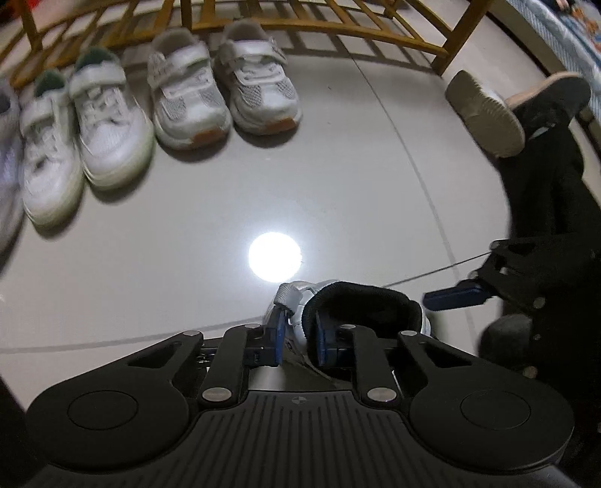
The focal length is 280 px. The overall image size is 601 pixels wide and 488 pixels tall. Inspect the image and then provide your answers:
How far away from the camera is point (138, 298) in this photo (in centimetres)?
19.5

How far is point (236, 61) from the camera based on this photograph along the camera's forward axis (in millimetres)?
221

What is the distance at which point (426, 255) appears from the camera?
25.5 cm

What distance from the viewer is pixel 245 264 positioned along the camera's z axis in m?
0.221

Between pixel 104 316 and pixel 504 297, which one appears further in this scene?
pixel 104 316

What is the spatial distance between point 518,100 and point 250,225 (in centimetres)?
50.1

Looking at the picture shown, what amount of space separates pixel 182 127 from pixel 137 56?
0.221 m

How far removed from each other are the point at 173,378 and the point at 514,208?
0.416 meters

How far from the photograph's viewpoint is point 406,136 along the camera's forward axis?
0.998 ft

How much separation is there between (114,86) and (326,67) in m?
0.265

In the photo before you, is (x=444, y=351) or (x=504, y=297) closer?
(x=444, y=351)

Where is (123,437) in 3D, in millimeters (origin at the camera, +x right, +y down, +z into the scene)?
(-37, 40, 40)

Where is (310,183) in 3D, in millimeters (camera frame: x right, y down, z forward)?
(11, -58, 256)

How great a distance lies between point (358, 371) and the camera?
0.237ft

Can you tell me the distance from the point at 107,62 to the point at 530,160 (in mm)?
519

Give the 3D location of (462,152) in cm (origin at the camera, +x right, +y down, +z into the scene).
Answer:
(22.4, -12.9, 32.0)

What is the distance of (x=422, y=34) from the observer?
0.446m

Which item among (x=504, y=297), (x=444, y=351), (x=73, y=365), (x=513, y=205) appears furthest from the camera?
(x=513, y=205)

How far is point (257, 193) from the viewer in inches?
9.55

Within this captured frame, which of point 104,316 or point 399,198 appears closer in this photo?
point 104,316

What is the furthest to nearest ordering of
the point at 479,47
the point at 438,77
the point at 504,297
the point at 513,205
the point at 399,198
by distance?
the point at 479,47 > the point at 438,77 > the point at 513,205 > the point at 399,198 > the point at 504,297

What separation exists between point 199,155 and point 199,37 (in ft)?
0.776

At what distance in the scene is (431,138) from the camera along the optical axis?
0.314 m
